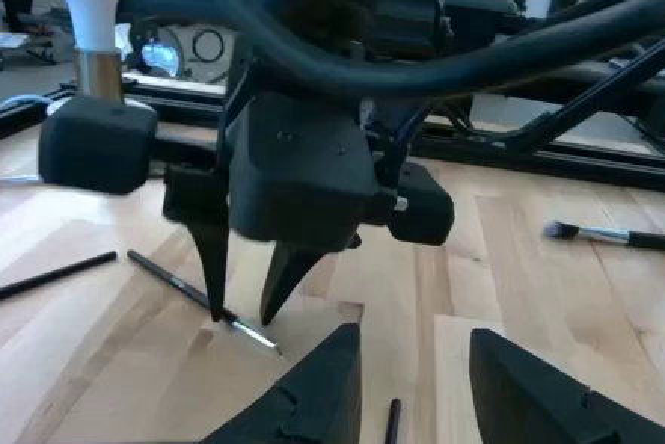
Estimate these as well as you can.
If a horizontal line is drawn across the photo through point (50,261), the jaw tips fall below it.
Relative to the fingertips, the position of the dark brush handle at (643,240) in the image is higher.
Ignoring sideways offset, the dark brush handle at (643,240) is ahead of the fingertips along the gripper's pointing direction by 30 centimetres.
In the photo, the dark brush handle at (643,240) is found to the right of the gripper.
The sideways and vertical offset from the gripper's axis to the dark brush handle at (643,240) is 22 centimetres to the right and 7 centimetres down.
